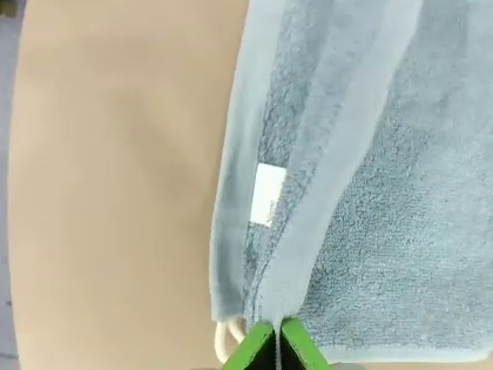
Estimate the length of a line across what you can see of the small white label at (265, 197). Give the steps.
Actual span ≈ 3.0 cm
Endpoints: (260, 224), (272, 165)
Apparent span = √((272 - 260)² + (224 - 165)²) = 60 px
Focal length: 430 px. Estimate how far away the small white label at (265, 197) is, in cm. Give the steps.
Depth = focal length · actual span / apparent span = 430 · 3.0 / 60 = 21.5 cm
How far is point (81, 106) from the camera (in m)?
0.210
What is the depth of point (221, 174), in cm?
21.3
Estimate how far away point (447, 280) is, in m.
0.220
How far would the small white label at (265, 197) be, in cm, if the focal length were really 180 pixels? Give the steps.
Depth = focal length · actual span / apparent span = 180 · 3.0 / 60 = 9.0 cm
